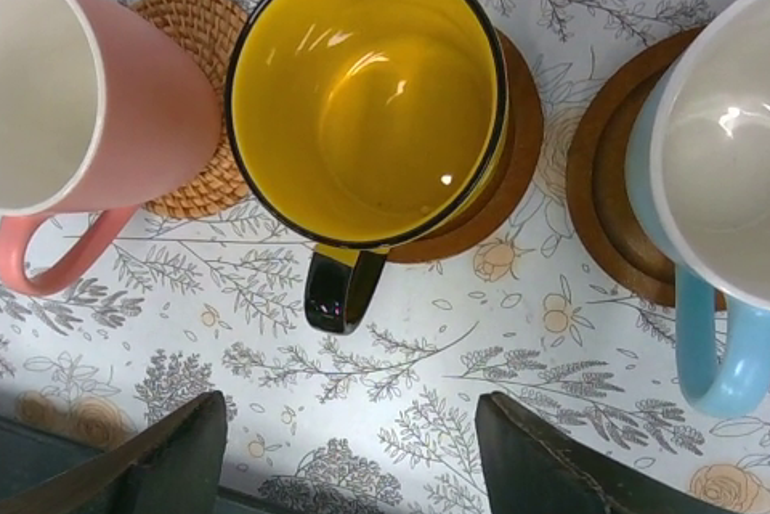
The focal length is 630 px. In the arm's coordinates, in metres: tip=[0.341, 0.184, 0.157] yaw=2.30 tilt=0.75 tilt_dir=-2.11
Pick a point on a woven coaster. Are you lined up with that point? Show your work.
Woven coaster: at (199, 18)
Going straight down, the gripper lands at: (440, 317)
Error right in the picture ≈ -0.113 m
Error up in the picture ≈ 0.136 m
Picture right, in the arm's axes = (cos(yaw), sin(yaw)) = (cos(2.30), sin(2.30)) = (-0.666, 0.746)
Picture up, in the arm's axes = (-sin(yaw), cos(yaw)) = (-0.746, -0.666)
Move = error right × picture right + error up × picture up = -0.113 × (-0.666, 0.746) + 0.136 × (-0.746, -0.666) = (-0.026, -0.175) m
Goal = tip + move = (0.341, 0.184) + (-0.026, -0.175) = (0.315, 0.009) m
Distance to move = √((-0.026)² + (-0.175)²) = 0.177 m
Lined up (within 0.02 m)? 0.177 ≥ 0.02, so no
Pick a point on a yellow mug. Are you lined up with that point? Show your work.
Yellow mug: at (368, 90)
Going straight down, the gripper lands at: (440, 317)
Error right in the picture ≈ -0.031 m
Error up in the picture ≈ 0.099 m
Picture right, in the arm's axes = (cos(yaw), sin(yaw)) = (cos(2.30), sin(2.30)) = (-0.666, 0.746)
Picture up, in the arm's axes = (-sin(yaw), cos(yaw)) = (-0.746, -0.666)
Move = error right × picture right + error up × picture up = -0.031 × (-0.666, 0.746) + 0.099 × (-0.746, -0.666) = (-0.053, -0.089) m
Goal = tip + move = (0.341, 0.184) + (-0.053, -0.089) = (0.288, 0.095) m
Distance to move = √((-0.053)² + (-0.089)²) = 0.104 m
Lined up (within 0.02 m)? 0.104 ≥ 0.02, so no
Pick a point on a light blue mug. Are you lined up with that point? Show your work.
Light blue mug: at (745, 150)
Going straight down, the gripper lands at: (440, 317)
Error right in the picture ≈ 0.116 m
Error up in the picture ≈ 0.070 m
Picture right, in the arm's axes = (cos(yaw), sin(yaw)) = (cos(2.30), sin(2.30)) = (-0.666, 0.746)
Picture up, in the arm's axes = (-sin(yaw), cos(yaw)) = (-0.746, -0.666)
Move = error right × picture right + error up × picture up = 0.116 × (-0.666, 0.746) + 0.070 × (-0.746, -0.666) = (-0.129, 0.040) m
Goal = tip + move = (0.341, 0.184) + (-0.129, 0.040) = (0.212, 0.224) m
Distance to move = √((-0.129)² + 0.040²) = 0.135 m
Lined up (within 0.02 m)? 0.135 ≥ 0.02, so no
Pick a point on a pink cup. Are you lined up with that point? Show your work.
Pink cup: at (50, 103)
Going straight down, the gripper lands at: (440, 317)
Error right in the picture ≈ -0.151 m
Error up in the picture ≈ 0.091 m
Picture right, in the arm's axes = (cos(yaw), sin(yaw)) = (cos(2.30), sin(2.30)) = (-0.666, 0.746)
Picture up, in the arm's axes = (-sin(yaw), cos(yaw)) = (-0.746, -0.666)
Move = error right × picture right + error up × picture up = -0.151 × (-0.666, 0.746) + 0.091 × (-0.746, -0.666) = (0.033, -0.173) m
Goal = tip + move = (0.341, 0.184) + (0.033, -0.173) = (0.374, 0.011) m
Distance to move = √(0.033² + (-0.173)²) = 0.176 m
Lined up (within 0.02 m)? 0.176 ≥ 0.02, so no
